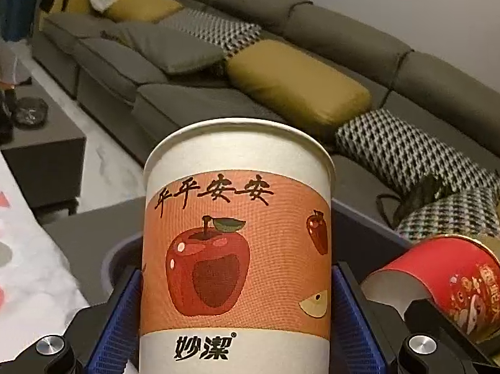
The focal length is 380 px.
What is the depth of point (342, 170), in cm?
129.9
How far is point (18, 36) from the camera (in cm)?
264.3
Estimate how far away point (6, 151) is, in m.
0.768
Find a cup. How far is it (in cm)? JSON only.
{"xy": [236, 247], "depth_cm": 9.0}
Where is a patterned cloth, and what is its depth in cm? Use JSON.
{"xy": [233, 34], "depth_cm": 178.7}
